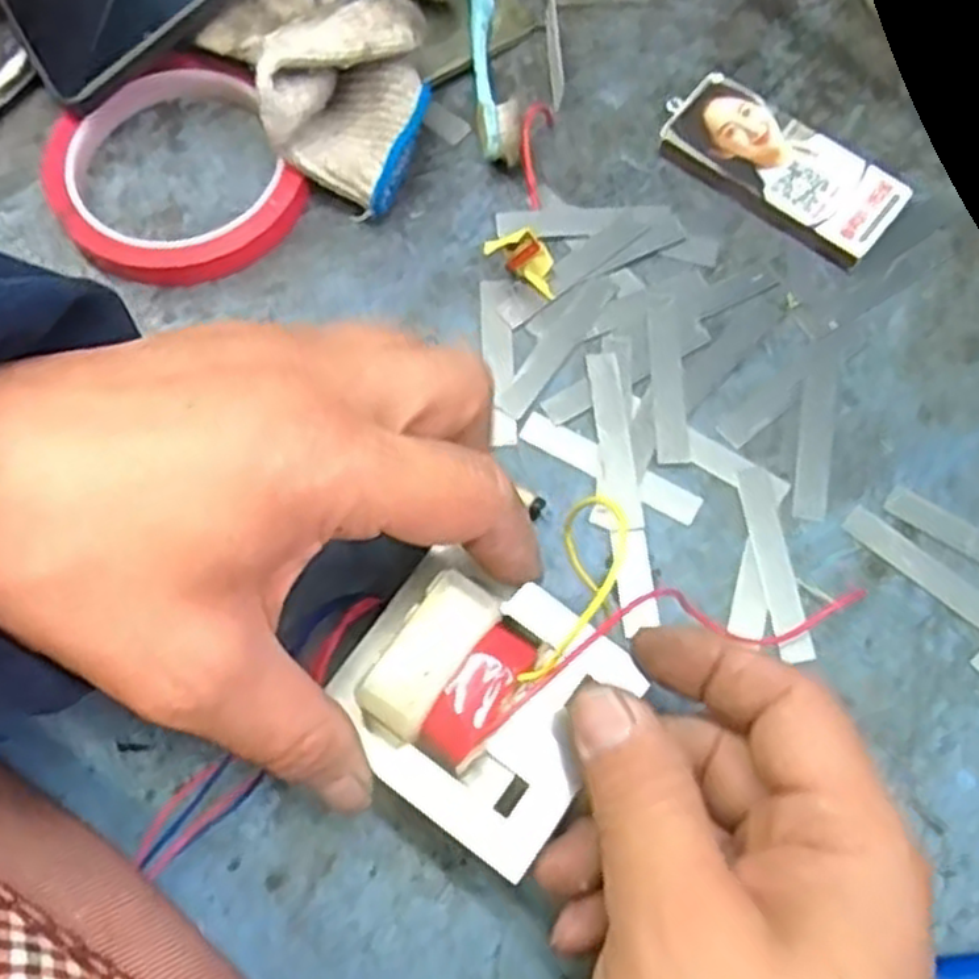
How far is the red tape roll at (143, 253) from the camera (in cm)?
36.5
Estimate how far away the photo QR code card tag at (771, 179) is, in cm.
36.4
